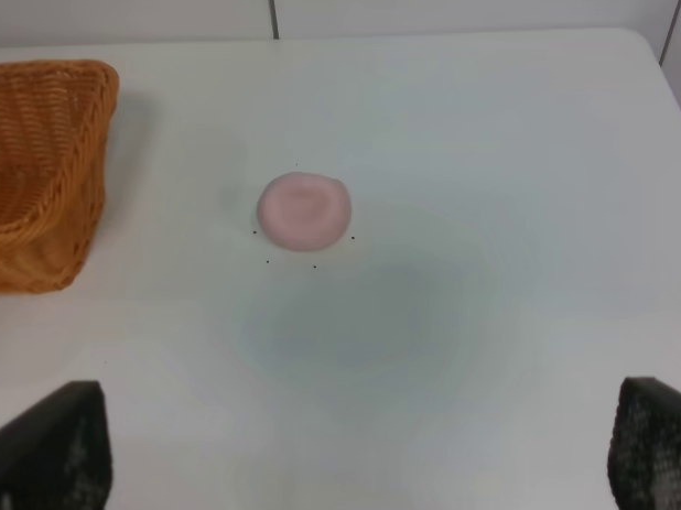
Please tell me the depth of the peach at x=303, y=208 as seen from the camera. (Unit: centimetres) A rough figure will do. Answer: Roughly 49 centimetres from the viewpoint.
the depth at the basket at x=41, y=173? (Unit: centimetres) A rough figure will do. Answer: The depth is 56 centimetres.
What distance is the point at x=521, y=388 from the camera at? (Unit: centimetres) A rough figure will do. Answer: I'd estimate 42 centimetres.
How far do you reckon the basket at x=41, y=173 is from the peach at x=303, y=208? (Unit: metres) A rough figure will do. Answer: About 0.23 metres, straight-line.
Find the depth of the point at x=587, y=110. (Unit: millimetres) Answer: The camera is 597 millimetres from the point at x=587, y=110.
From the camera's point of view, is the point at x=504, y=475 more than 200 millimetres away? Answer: Yes
